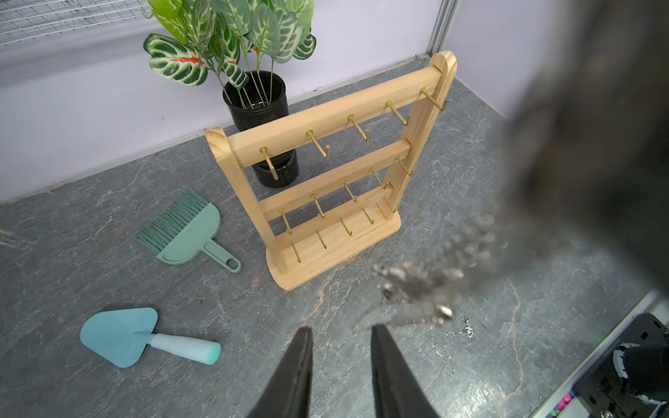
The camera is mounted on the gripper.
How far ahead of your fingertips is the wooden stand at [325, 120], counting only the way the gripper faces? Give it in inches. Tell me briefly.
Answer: Around 6 inches forward.
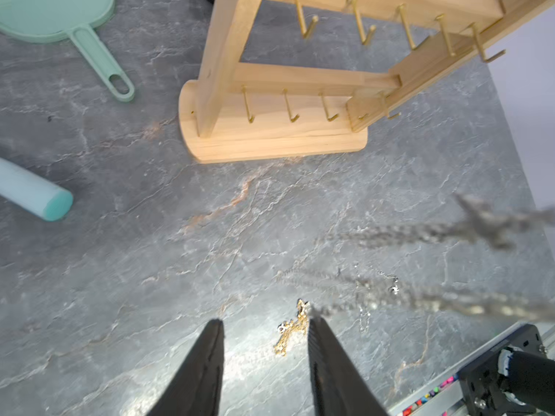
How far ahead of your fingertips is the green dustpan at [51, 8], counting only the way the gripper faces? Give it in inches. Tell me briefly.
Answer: Around 9 inches forward.
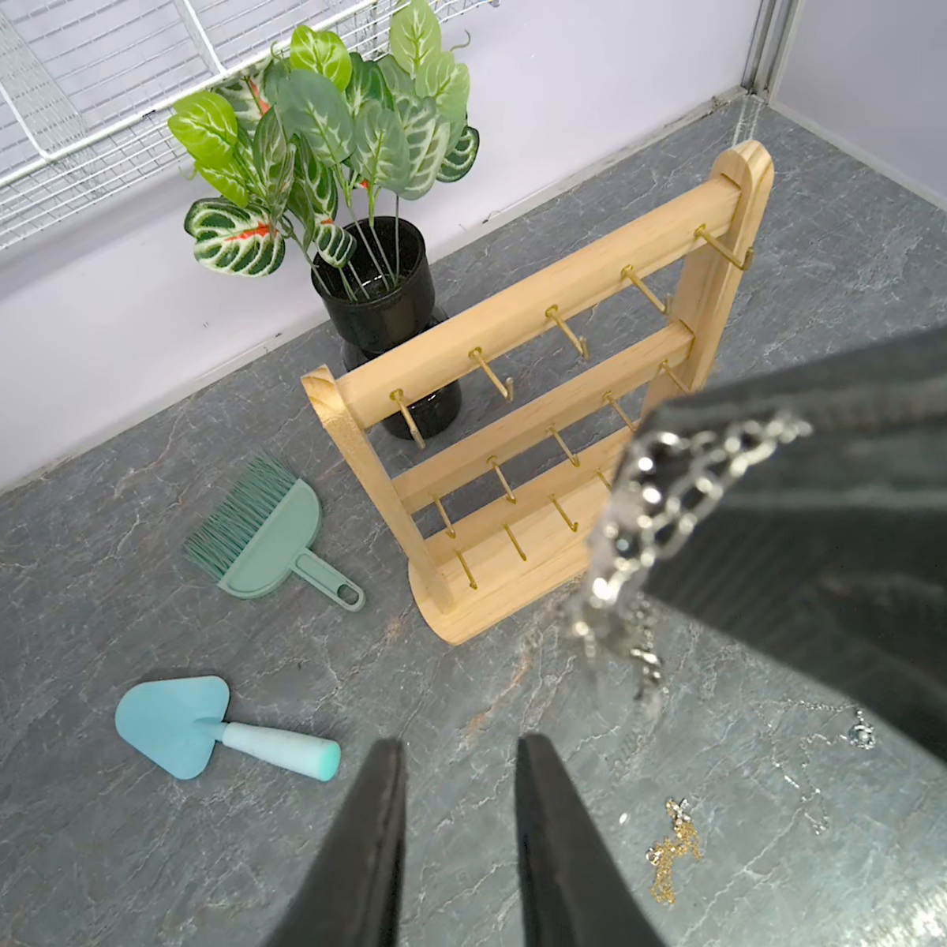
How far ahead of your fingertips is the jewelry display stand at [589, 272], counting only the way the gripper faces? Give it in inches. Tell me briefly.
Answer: Around 8 inches forward.
